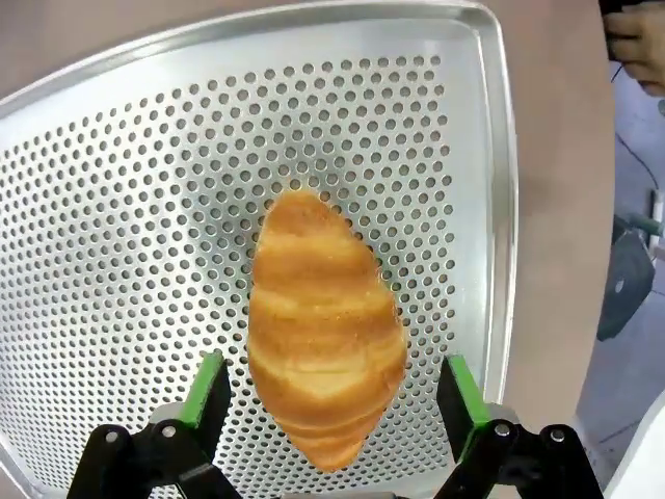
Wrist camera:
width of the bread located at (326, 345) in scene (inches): 2.5
